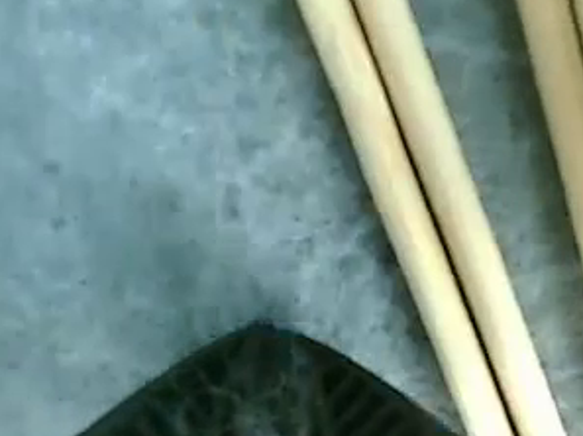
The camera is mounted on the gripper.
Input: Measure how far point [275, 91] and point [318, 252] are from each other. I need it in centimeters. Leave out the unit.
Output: 2.1
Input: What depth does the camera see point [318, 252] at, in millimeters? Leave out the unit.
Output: 113
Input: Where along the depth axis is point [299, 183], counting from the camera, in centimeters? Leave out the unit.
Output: 11.0
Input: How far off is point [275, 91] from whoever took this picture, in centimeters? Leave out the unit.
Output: 10.6
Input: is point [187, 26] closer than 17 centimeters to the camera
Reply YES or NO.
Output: YES
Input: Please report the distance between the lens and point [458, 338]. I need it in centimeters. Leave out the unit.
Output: 11.3
